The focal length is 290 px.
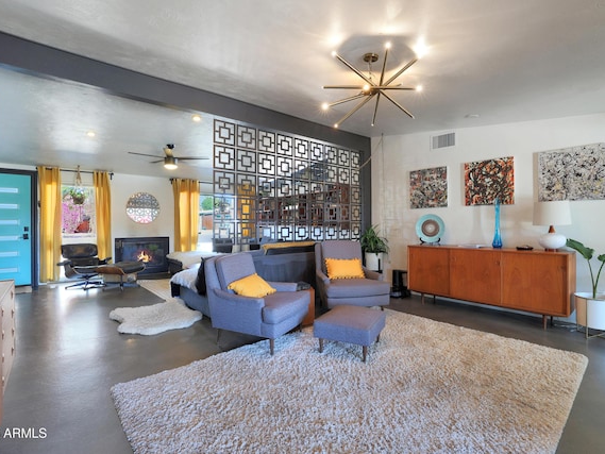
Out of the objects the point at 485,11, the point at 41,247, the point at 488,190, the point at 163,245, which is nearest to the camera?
the point at 485,11

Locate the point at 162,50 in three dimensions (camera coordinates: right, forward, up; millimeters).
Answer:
(-1250, 2671, 1576)

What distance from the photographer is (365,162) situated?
18.2 feet

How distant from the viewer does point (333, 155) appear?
5186 millimetres

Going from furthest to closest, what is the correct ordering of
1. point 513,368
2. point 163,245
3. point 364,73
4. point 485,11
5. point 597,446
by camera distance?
point 163,245 > point 364,73 > point 513,368 > point 485,11 > point 597,446

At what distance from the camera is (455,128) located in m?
4.66

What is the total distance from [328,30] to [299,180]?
2.49 m

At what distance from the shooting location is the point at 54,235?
22.1 feet

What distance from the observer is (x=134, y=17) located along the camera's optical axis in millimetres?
2227

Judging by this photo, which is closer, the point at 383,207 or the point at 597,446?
the point at 597,446

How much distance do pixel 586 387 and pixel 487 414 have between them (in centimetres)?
105

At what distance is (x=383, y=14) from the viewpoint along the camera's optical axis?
2151 mm

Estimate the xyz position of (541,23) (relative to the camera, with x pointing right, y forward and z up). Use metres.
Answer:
(1.80, 2.16, 1.52)

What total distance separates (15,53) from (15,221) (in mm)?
5120

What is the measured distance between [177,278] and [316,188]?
2.59 m

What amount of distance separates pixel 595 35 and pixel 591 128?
1.98 metres

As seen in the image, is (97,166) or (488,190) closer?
(488,190)

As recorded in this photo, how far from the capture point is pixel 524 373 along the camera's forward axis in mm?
2414

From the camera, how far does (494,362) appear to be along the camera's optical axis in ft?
8.58

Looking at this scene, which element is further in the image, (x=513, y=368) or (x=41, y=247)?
(x=41, y=247)

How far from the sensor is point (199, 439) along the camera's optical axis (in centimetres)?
173

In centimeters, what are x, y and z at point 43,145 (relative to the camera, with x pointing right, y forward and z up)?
(-443, 516, 140)

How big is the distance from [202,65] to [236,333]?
2.92 metres
